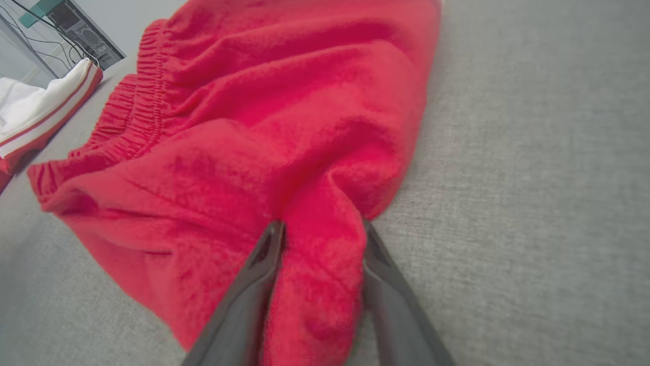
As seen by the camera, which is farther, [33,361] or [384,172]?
[33,361]

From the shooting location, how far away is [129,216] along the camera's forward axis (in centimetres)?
10.8

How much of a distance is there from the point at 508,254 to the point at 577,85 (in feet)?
0.236

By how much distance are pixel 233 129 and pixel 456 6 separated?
0.144m

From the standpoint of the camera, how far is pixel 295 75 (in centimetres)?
12.0

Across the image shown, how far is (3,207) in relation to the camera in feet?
0.904

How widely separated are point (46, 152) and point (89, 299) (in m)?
0.265

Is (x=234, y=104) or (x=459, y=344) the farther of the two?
(x=234, y=104)

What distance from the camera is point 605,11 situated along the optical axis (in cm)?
12.0

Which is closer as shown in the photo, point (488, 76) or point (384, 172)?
point (384, 172)

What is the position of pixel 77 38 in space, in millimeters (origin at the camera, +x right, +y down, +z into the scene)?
(-1359, -795, 1467)

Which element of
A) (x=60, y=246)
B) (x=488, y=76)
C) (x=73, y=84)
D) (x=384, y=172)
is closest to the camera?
(x=384, y=172)

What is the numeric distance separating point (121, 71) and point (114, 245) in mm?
374

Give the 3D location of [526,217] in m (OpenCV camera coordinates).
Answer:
(0.059, 0.010, 0.081)

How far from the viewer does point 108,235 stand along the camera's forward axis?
106 mm

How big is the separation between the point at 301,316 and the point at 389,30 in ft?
0.369

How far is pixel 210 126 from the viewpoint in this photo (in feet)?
0.367

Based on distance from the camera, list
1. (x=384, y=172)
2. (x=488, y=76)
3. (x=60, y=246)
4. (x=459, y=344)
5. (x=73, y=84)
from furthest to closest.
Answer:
(x=73, y=84) > (x=60, y=246) > (x=488, y=76) > (x=384, y=172) > (x=459, y=344)

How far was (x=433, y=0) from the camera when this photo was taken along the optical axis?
0.131 metres

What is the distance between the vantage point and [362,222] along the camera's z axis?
0.306 feet

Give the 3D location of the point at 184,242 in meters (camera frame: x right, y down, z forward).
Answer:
(-0.052, 0.022, 0.099)

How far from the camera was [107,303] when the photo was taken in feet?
0.423

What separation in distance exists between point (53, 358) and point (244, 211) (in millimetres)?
139
